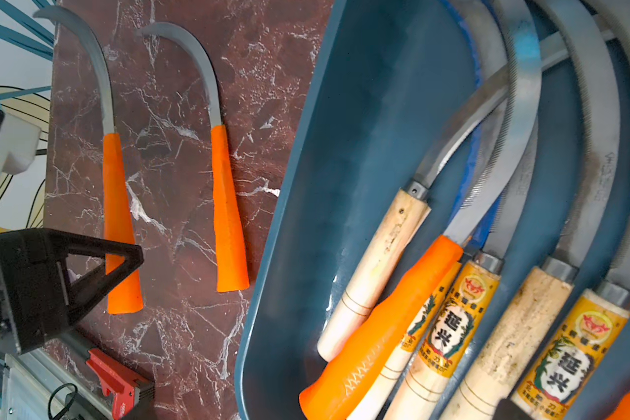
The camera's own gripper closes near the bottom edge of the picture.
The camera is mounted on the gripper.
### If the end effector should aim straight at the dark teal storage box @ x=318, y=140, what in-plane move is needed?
Left by 0.4 cm; up by 4.1 cm

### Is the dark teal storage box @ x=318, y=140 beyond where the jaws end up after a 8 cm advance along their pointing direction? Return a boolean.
True

